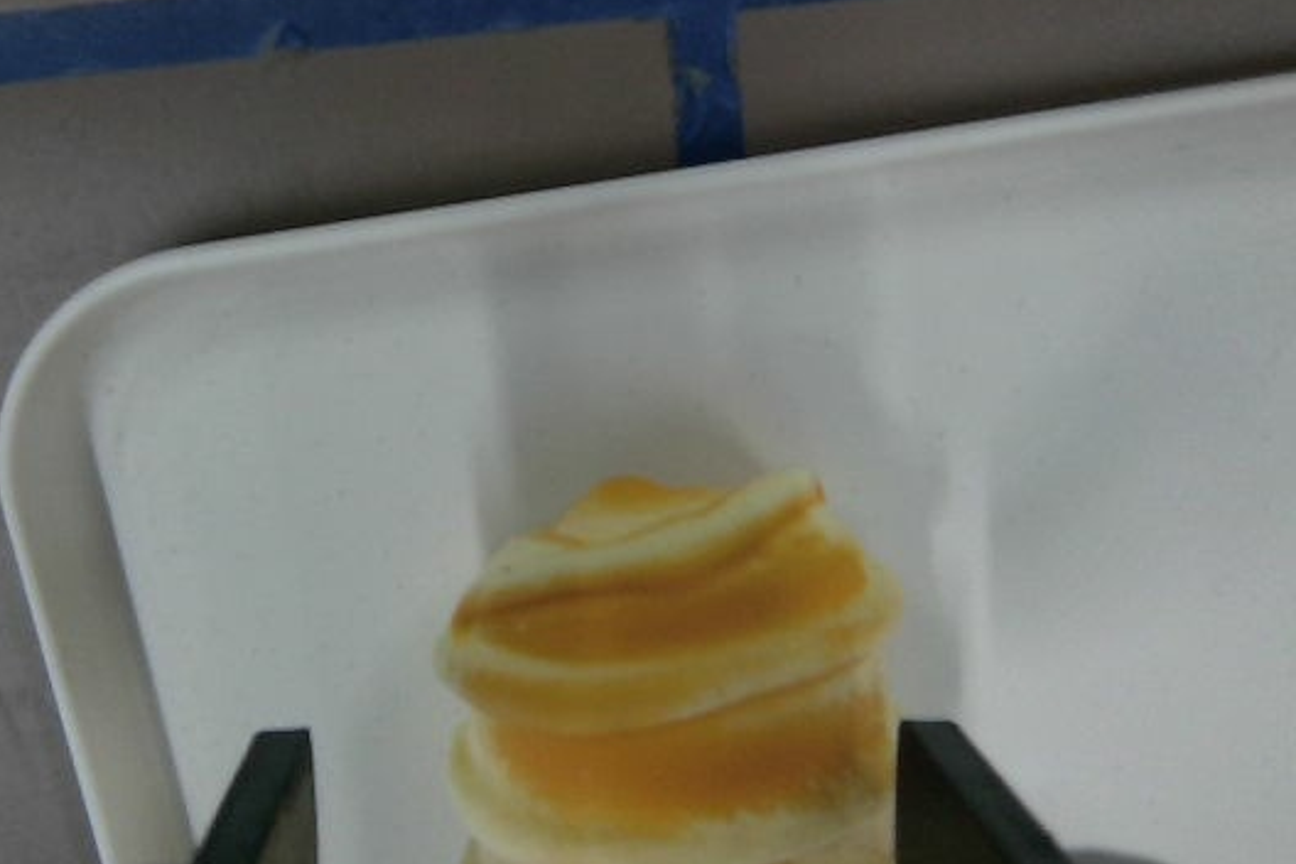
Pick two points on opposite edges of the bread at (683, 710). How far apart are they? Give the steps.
Actual size ≈ 5.8 cm
Edge pixels: (466, 716), (890, 706)
Apparent size = √((890 - 466)² + (716 - 706)²) = 424 px
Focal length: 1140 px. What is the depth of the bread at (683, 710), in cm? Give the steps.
Depth = focal length × actual size / apparent size = 1140 × 5.8 / 424 = 15.6 cm
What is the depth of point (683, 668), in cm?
14.6
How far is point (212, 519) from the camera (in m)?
0.182
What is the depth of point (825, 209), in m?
0.167
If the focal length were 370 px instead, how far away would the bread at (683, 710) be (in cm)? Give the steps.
Depth = focal length × actual size / apparent size = 370 × 5.8 / 424 = 5.1 cm
